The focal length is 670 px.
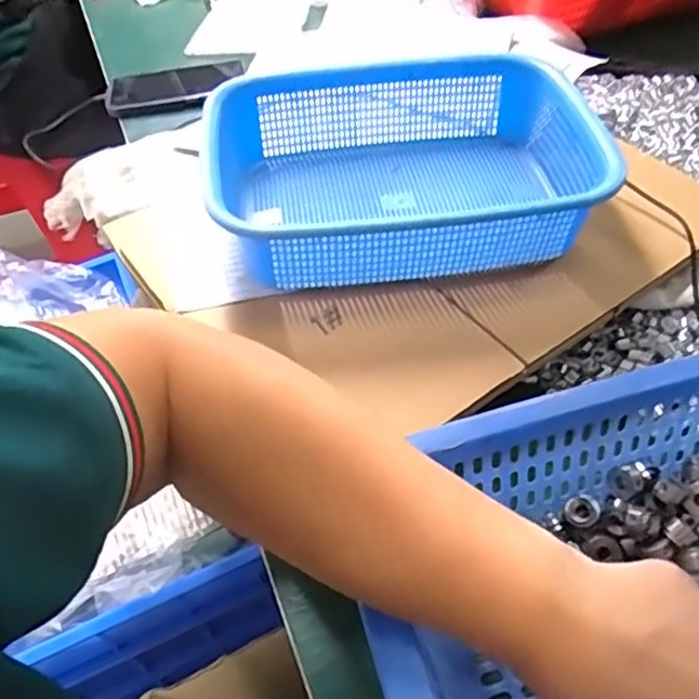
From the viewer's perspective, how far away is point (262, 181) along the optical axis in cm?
55.9

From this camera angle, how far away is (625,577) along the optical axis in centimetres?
29.8

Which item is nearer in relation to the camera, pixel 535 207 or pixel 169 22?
pixel 535 207

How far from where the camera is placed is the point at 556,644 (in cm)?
26.6

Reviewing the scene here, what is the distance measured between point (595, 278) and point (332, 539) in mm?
304

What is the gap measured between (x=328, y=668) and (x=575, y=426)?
199mm

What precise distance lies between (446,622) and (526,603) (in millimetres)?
34

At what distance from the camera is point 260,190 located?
56.0 cm

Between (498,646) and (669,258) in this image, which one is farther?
(669,258)

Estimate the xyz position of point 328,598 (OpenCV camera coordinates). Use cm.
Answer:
(-1.3, 15.1, 40.3)

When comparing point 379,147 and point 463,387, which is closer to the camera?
point 463,387

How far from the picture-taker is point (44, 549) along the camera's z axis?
23.3 centimetres

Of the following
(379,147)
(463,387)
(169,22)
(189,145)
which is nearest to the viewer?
(463,387)

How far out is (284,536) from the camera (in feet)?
0.955

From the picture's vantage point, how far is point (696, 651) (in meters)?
0.273

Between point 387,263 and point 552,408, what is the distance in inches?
6.21

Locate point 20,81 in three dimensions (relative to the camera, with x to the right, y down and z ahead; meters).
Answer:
(-0.609, -0.495, 1.230)

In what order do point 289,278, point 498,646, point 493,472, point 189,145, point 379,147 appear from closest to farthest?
point 498,646, point 493,472, point 289,278, point 379,147, point 189,145

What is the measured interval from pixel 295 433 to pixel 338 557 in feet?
0.180

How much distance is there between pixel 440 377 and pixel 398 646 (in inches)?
7.22

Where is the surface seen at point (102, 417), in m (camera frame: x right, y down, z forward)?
(-0.095, 0.026, 0.256)

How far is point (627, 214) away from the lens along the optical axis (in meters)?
0.510

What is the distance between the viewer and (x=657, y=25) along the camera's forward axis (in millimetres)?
823
